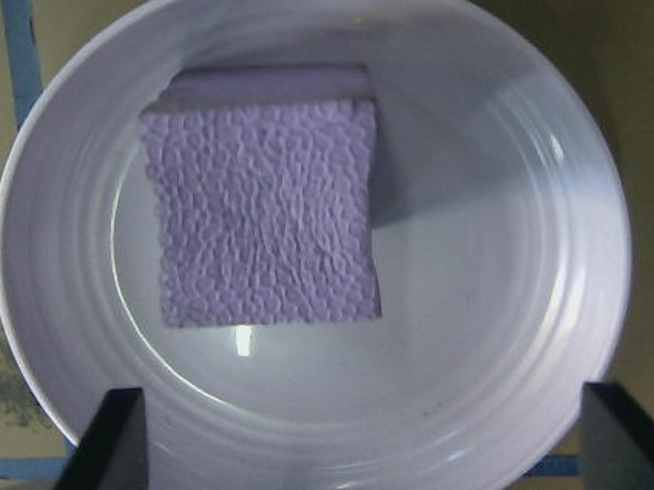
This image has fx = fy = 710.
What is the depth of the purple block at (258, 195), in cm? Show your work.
Real span ~ 5.3 cm
Edge pixels: (158, 199), (369, 192)
Apparent span = sqrt((369 - 158)**2 + (199 - 192)**2) = 211 px
Depth = focal length * real span / apparent span = 710 * 5.3 / 211 = 17.8 cm
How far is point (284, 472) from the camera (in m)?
0.261
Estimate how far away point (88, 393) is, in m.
0.246
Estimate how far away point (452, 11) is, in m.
0.201
